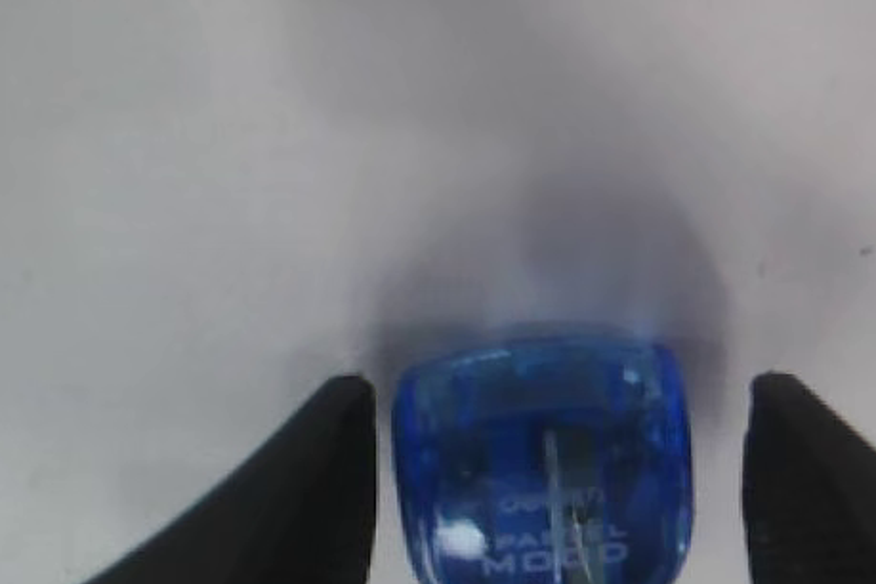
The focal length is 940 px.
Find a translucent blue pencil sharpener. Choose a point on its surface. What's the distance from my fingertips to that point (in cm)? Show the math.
Where the fingertips would meet: at (561, 442), depth ≈ 12.0 cm
Translucent blue pencil sharpener: at (539, 447), depth ≈ 10.9 cm
Ahead = object depth - fingertip depth = 10.9 - 12.0 = -1.1 cm
Right of the fingertips ≈ -0.3 cm
Down from the fingertips ≈ -0.2 cm
Straight-line distance = sqrt(ahead^2 + right^2 + down^2) = sqrt((-1.1)^2 + (-0.3)^2 + (-0.2)^2) = 1.2 cm
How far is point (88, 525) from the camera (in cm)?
13.0
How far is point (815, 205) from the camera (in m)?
0.119
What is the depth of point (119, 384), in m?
0.123
